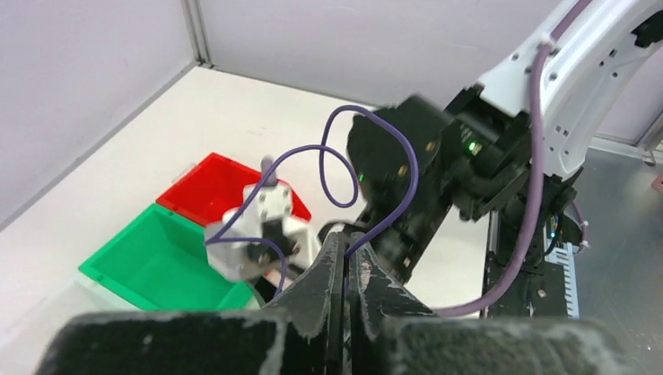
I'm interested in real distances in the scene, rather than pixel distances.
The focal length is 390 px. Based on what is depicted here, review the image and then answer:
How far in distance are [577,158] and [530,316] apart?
22.2cm

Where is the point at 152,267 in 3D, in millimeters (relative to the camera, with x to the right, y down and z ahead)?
(-250, 113, 554)

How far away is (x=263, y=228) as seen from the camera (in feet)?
0.67

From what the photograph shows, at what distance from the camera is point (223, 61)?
989 mm

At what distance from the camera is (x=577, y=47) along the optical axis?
0.28 m

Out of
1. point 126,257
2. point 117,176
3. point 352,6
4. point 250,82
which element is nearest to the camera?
point 126,257

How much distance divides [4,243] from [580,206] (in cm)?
91.9

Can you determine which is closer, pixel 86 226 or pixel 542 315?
pixel 542 315

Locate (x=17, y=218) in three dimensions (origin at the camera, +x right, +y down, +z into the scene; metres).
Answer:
(-0.485, 0.048, 0.620)

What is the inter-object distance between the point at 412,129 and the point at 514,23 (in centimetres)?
62.2

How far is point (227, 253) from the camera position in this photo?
0.21 metres

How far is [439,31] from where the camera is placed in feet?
2.49

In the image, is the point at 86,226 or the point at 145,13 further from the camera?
the point at 145,13

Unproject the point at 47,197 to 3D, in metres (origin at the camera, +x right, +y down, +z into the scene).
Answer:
(-0.461, 0.017, 0.649)

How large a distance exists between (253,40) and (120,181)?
17.67 inches

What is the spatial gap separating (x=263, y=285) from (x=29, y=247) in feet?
1.65

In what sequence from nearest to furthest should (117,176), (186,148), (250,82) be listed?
1. (117,176)
2. (186,148)
3. (250,82)

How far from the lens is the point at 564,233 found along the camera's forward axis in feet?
2.02

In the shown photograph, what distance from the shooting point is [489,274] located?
563 mm

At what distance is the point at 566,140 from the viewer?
44.5 cm

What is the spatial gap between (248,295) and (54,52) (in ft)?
1.67

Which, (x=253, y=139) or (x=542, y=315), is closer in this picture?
(x=542, y=315)

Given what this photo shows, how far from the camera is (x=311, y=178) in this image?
27.01 inches
